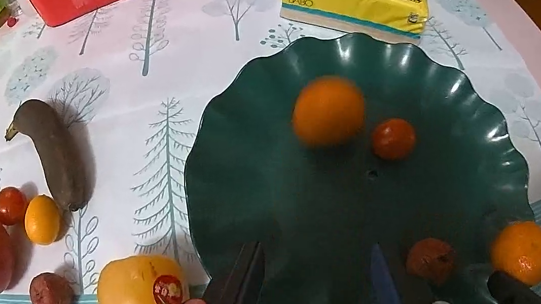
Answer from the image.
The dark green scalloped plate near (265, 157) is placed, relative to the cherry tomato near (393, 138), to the left in this shot.
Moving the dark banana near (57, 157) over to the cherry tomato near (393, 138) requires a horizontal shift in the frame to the right.
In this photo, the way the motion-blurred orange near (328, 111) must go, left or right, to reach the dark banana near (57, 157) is left.
